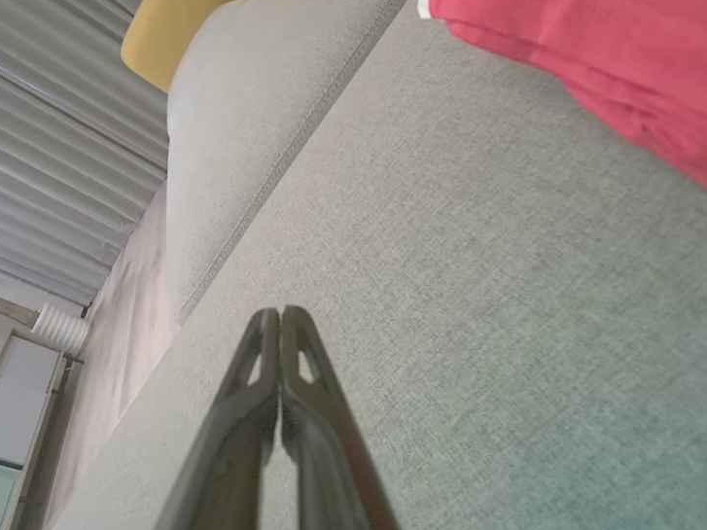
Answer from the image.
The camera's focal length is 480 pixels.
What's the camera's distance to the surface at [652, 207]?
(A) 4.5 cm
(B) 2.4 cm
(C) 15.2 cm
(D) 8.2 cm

C

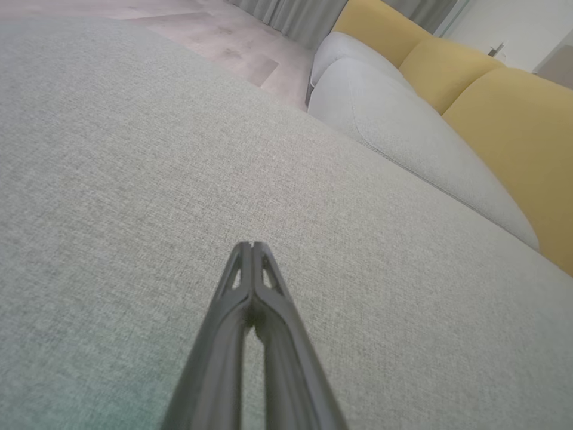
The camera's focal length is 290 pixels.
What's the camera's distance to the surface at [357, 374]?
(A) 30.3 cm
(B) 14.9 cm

B

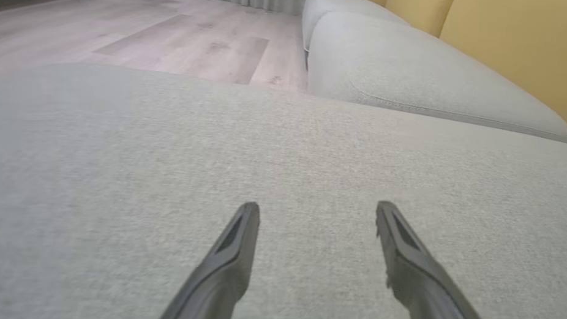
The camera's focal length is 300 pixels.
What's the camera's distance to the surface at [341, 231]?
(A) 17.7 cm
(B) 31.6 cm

A

